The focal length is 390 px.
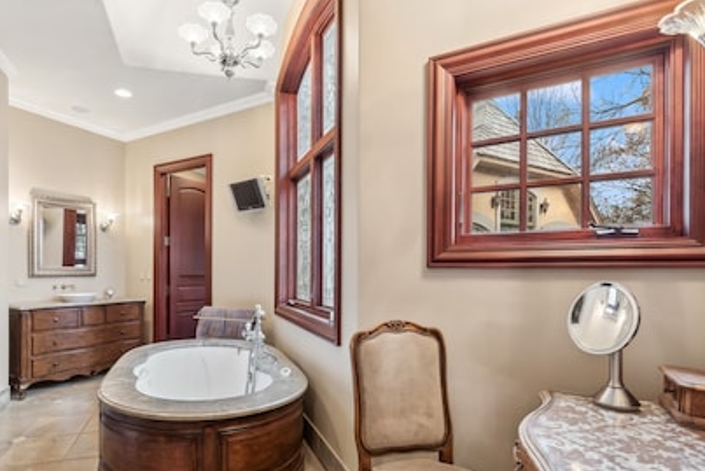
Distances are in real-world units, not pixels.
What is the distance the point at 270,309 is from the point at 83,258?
2406 mm

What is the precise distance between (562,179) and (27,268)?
183 inches

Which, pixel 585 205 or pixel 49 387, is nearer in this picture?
pixel 585 205

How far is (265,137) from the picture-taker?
409cm

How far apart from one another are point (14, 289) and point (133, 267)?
1373mm

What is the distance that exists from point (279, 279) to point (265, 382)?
116 centimetres

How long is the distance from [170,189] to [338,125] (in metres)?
3.21

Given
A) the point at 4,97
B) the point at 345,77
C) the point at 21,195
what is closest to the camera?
the point at 345,77

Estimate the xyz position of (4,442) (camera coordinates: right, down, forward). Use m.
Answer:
(-2.49, 1.47, 2.22)

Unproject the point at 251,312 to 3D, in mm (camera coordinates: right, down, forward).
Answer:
(-1055, 784, 3746)

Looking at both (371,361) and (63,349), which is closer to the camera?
(371,361)

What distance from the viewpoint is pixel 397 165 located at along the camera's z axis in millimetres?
1951

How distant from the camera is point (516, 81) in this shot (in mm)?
1941

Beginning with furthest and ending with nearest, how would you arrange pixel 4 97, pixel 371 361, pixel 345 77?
pixel 4 97 → pixel 345 77 → pixel 371 361

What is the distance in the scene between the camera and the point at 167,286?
14.7 feet

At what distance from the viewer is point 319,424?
2.50 m

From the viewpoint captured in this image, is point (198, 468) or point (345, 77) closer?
point (198, 468)

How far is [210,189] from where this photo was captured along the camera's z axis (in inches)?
170

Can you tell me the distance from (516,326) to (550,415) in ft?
1.46

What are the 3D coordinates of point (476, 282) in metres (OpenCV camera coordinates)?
(0.49, 0.22, 1.80)

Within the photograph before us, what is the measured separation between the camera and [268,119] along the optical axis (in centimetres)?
411

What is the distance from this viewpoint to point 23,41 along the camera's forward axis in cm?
284

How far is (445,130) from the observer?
1.88 metres
